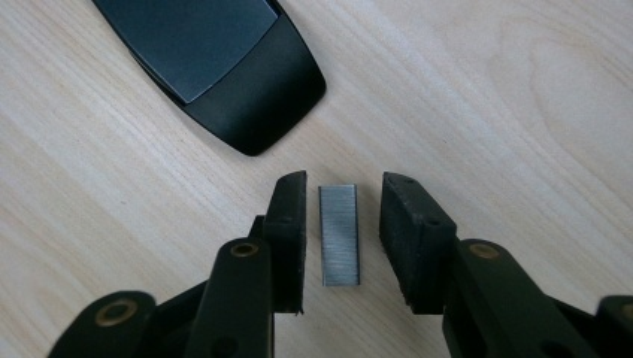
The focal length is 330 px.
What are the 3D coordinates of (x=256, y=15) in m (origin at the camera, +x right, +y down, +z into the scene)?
(-0.019, -0.053, 0.104)

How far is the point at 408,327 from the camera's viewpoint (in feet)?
0.381

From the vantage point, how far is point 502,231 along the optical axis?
0.113 metres

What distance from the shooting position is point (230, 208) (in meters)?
0.121

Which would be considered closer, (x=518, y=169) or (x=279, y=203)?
(x=279, y=203)

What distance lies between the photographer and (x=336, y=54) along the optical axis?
0.386 feet

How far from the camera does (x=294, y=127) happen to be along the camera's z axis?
0.119 m

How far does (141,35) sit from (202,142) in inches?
1.61

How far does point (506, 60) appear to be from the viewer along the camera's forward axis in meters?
0.112

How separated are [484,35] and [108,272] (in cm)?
16.6

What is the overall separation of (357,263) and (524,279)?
0.056m

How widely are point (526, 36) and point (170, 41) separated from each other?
0.121 meters

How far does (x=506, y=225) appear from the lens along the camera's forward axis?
0.113 meters

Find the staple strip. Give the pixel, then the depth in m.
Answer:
(339, 233), 0.095 m

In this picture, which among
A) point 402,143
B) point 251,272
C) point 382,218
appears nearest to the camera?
point 251,272

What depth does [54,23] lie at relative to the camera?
0.418 ft

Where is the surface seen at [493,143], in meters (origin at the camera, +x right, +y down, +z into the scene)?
(0.062, -0.012, 0.113)

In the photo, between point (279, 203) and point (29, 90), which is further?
point (29, 90)
